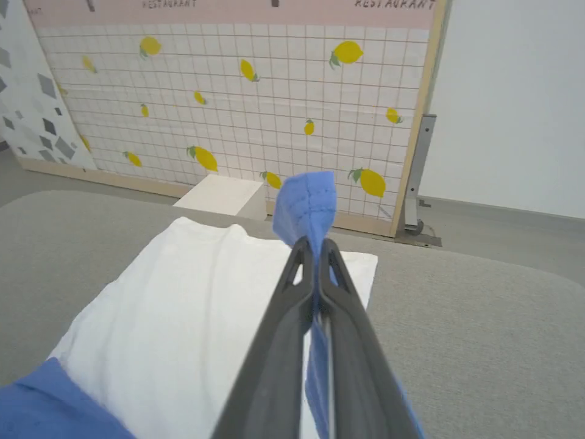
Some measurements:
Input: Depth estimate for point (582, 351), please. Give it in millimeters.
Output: 314 millimeters
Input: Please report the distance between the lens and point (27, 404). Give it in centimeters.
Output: 26.5 centimeters
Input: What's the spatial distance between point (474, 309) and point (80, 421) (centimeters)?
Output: 42.7 centimeters
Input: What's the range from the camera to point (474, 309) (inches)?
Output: 14.2 inches
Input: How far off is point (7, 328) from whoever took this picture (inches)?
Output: 14.3 inches
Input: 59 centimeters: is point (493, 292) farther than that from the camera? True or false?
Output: false
